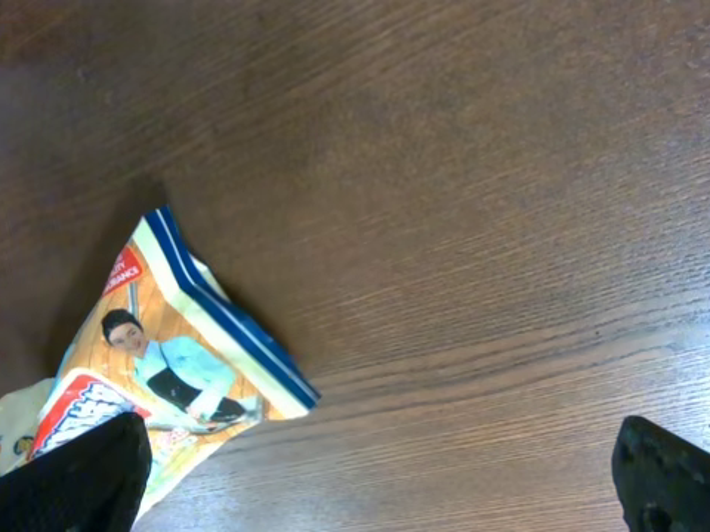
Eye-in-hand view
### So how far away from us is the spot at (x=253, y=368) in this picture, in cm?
25

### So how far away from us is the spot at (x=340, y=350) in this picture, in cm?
27

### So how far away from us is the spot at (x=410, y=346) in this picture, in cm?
25

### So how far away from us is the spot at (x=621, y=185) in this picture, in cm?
21

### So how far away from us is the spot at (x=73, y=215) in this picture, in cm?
30

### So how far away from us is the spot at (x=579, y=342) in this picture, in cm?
23

